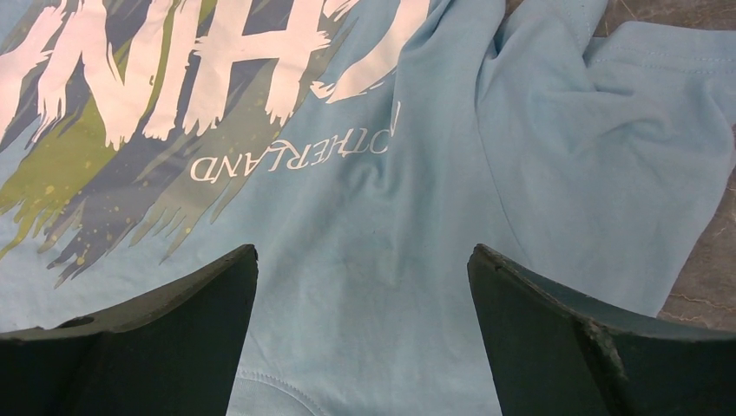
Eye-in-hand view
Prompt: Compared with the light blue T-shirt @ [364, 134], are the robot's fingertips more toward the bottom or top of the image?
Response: Bottom.

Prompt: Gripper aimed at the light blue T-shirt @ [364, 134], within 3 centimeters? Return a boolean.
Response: True

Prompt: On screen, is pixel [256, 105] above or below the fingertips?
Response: Above.

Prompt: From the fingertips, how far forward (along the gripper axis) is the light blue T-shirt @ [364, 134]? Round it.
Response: 9 centimeters.

